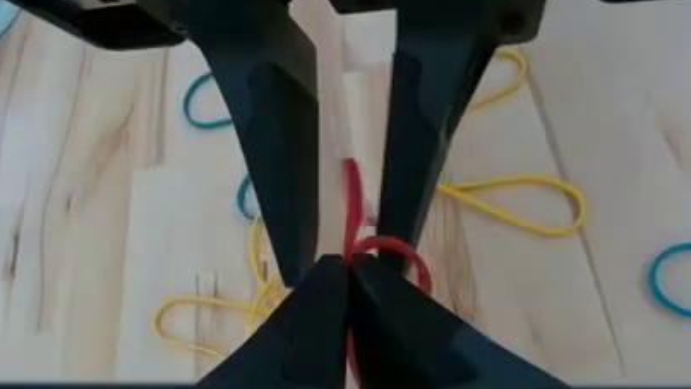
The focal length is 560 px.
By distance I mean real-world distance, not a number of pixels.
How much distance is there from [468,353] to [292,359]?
0.070ft

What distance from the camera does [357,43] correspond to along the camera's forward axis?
31.1cm

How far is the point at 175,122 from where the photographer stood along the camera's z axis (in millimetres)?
324

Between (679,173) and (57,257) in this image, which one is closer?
(679,173)

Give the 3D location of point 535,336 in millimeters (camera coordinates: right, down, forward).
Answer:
(73, 55, 222)

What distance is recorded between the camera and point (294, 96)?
14.1 centimetres

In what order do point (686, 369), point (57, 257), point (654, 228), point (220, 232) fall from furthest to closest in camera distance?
1. point (57, 257)
2. point (220, 232)
3. point (654, 228)
4. point (686, 369)

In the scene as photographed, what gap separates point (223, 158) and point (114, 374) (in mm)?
124

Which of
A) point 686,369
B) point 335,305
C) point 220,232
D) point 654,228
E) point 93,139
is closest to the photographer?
point 335,305

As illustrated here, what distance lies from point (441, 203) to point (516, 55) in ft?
0.279

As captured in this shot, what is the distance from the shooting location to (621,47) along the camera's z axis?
0.265 meters

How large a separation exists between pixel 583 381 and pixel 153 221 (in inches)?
8.57

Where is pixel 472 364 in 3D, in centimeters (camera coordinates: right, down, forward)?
(1.5, 2.0, 6.6)

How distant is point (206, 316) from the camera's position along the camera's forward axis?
0.264m

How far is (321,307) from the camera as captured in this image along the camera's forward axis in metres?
0.082

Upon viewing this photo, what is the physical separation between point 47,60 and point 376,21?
24.7 centimetres

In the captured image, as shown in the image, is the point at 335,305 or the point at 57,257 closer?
the point at 335,305

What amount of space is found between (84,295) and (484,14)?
259 millimetres

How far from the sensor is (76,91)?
36.3cm

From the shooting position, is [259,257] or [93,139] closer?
[259,257]

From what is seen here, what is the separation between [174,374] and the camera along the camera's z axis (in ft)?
0.842

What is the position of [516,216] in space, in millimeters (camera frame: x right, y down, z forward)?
(73, 9, 244)

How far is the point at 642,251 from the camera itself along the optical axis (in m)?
0.225
